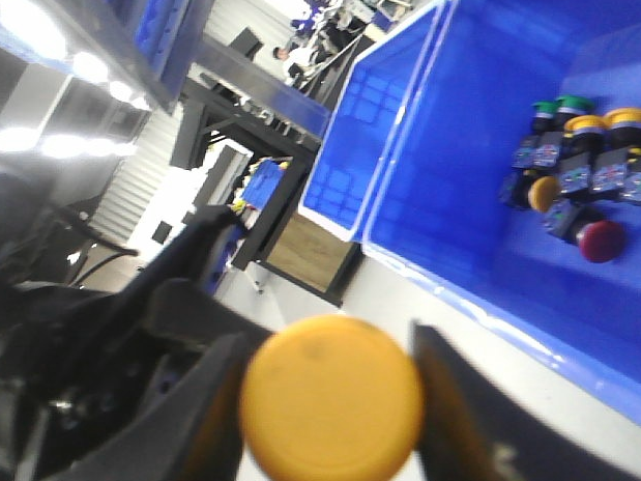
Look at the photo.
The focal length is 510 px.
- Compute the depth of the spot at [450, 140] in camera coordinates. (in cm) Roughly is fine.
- 59 cm
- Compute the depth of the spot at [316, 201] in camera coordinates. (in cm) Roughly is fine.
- 101 cm
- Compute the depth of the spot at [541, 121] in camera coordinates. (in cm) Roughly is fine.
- 55 cm
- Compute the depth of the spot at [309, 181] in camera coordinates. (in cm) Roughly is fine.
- 101 cm
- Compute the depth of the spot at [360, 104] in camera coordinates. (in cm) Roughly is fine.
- 100 cm
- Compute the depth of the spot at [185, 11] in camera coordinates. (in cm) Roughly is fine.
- 90 cm
